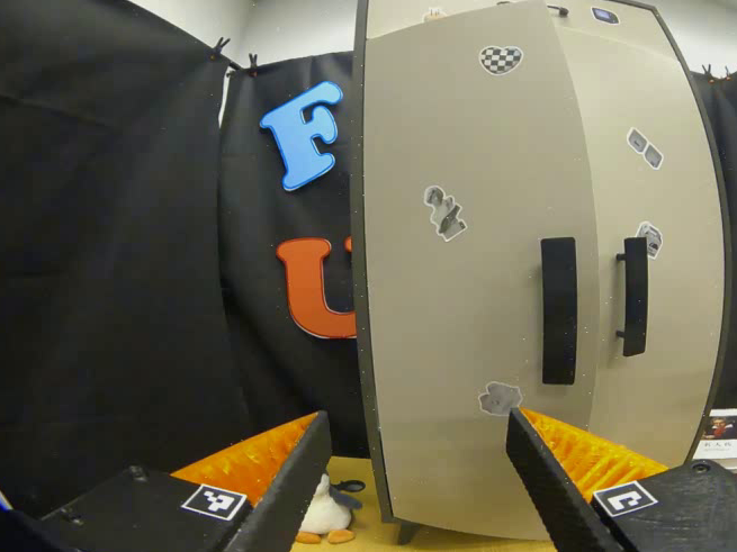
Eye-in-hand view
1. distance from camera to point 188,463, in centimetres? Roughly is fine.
73 cm, roughly.
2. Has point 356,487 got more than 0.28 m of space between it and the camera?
yes
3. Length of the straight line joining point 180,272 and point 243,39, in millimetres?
About 1249 mm, straight-line.
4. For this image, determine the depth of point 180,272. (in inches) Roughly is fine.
Depth: 32 in.
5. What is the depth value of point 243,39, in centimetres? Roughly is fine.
About 122 cm.
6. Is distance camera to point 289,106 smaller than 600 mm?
no
